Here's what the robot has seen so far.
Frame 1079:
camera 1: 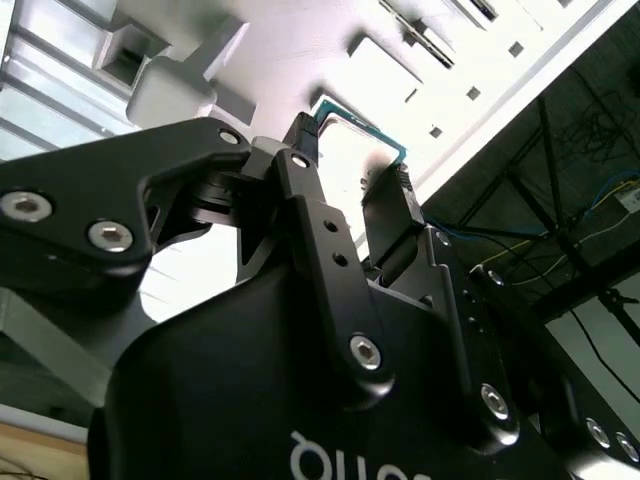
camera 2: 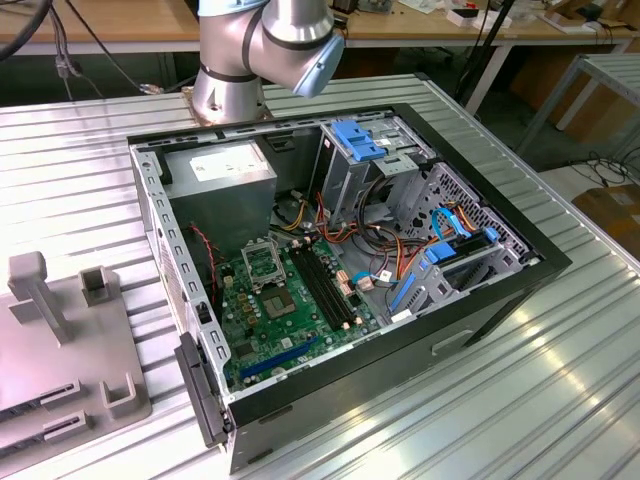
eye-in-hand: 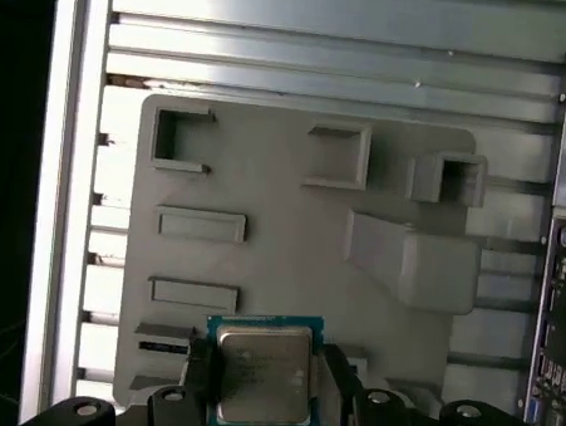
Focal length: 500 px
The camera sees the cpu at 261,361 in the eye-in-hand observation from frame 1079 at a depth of 158 mm.
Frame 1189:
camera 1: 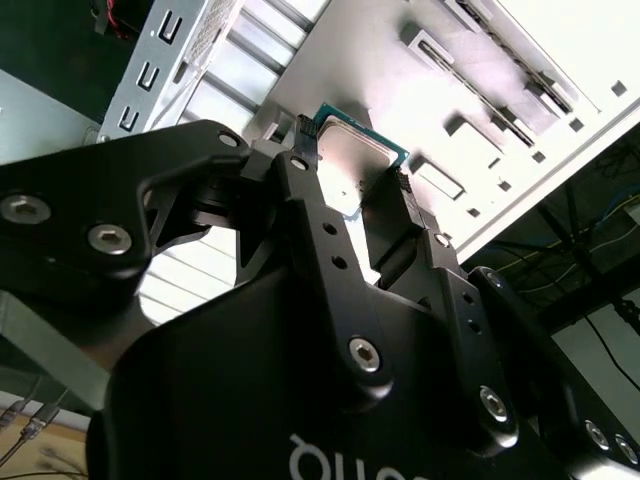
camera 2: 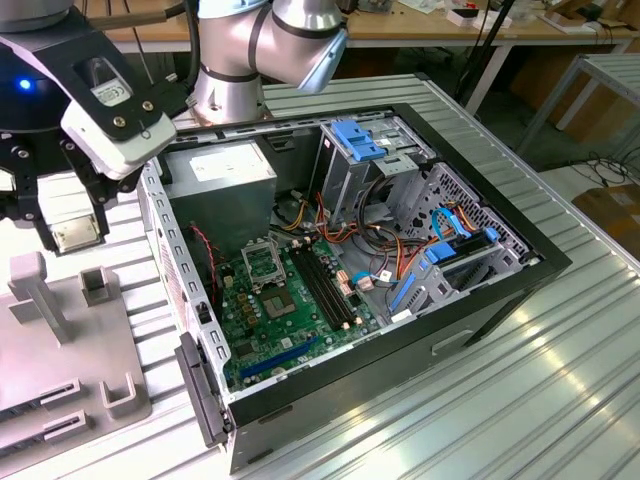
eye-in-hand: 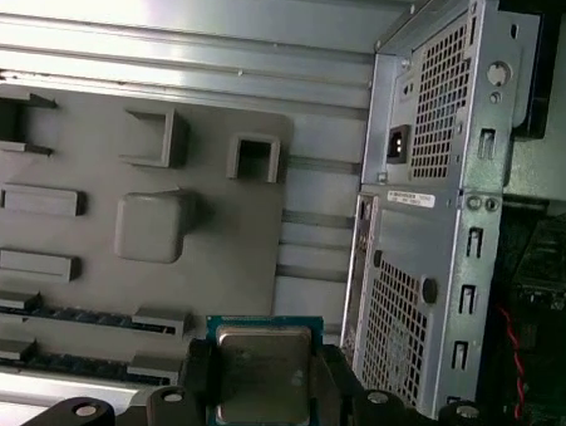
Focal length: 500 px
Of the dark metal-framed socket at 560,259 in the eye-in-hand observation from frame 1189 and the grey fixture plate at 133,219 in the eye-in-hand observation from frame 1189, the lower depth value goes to the grey fixture plate.
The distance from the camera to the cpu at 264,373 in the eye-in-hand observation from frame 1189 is 158 mm.
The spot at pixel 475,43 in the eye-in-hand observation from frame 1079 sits 331 mm from the camera.
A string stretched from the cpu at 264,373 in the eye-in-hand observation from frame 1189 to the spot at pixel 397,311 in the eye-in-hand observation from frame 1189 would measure 115 mm.
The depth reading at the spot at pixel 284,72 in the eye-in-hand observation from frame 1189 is 357 mm.
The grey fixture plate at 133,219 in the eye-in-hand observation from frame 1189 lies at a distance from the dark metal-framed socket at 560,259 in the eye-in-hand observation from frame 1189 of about 301 mm.
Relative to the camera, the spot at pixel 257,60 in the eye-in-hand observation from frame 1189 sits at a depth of 355 mm.
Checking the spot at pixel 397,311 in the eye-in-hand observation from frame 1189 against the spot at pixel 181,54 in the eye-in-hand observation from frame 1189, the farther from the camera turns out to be the spot at pixel 181,54 in the eye-in-hand observation from frame 1189.
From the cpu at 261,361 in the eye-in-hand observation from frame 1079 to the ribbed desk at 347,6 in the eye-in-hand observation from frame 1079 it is 250 mm.
